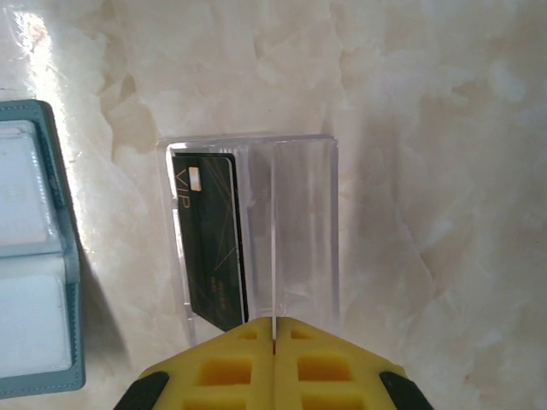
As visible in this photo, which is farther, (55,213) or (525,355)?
(525,355)

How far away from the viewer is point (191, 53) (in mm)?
170

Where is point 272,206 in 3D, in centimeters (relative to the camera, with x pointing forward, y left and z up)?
(18.8, 0.1, 0.1)

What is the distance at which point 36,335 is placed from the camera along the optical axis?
7.10 inches

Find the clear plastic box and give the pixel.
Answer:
(308, 214)

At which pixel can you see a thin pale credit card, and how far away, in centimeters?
(274, 231), 19.0 centimeters

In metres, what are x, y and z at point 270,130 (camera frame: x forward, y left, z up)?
(0.181, 0.002, 0.042)

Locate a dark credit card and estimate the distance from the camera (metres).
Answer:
(209, 239), 0.156 metres

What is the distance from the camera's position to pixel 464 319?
0.699 feet

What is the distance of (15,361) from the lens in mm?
181

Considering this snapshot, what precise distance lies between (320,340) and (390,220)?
5.30 inches

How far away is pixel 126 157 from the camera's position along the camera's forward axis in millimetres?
180

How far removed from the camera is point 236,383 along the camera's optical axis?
72mm

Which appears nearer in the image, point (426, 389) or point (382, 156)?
point (382, 156)

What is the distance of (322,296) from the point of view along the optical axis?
0.205m

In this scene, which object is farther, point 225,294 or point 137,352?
point 137,352

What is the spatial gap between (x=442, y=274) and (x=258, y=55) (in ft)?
0.546

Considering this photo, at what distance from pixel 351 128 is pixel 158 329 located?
0.538ft

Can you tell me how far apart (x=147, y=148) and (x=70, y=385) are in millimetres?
135

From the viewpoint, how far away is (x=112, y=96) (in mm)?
173
